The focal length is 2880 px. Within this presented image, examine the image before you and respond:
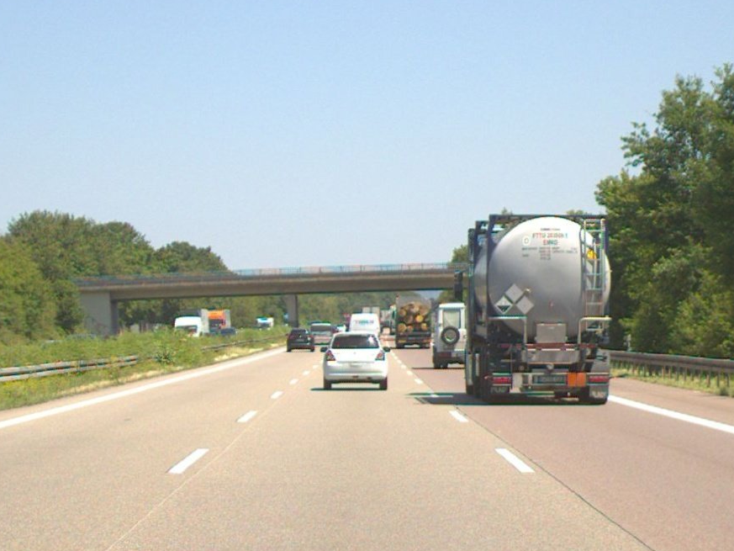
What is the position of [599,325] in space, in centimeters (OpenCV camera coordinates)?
(468, 100, 5819)

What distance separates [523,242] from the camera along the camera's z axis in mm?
58894

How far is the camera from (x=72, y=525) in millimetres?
22071

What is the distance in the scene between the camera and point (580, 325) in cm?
5800

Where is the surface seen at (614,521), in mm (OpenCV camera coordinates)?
(1938, 1907, 22526)

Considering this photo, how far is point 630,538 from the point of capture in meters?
20.7

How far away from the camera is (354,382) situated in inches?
2947

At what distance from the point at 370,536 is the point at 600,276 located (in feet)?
123

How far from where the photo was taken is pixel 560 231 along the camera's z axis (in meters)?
58.2

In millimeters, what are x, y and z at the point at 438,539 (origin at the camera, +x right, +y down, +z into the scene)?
(508, 1867, 20459)

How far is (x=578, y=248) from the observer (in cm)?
5807

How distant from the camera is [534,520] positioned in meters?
22.6

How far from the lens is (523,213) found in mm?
58918
